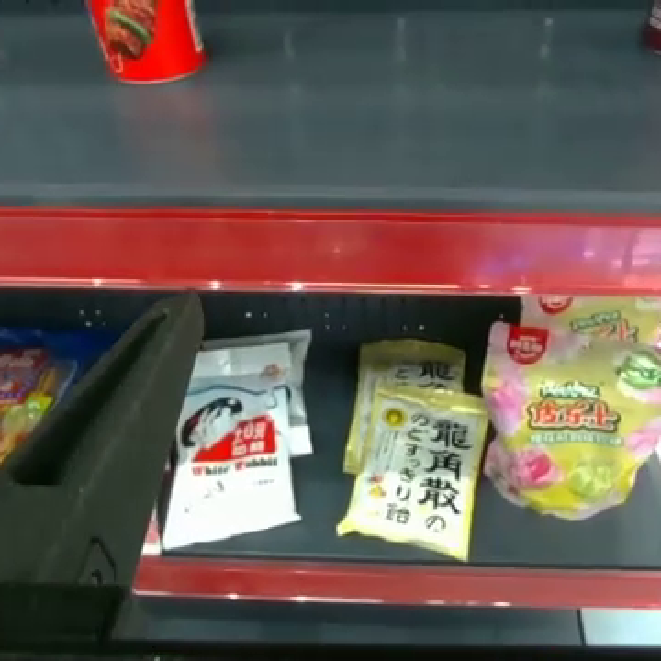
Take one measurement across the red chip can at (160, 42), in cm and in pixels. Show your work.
Actual size ≈ 6.1 cm
Edges: (100, 42), (201, 42)
Size in pixels = 201 − 100 = 101 px
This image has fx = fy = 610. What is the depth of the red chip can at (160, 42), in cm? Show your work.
Depth = focal length × actual size ÷ size in pixels = 610 × 6.1 ÷ 101 = 36.8 cm
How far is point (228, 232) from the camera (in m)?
0.279
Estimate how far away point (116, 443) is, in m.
0.086
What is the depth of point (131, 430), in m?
0.090
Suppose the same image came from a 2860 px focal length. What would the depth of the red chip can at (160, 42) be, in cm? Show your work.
Depth = focal length × actual size ÷ size in pixels = 2860 × 6.1 ÷ 101 = 172.7 cm
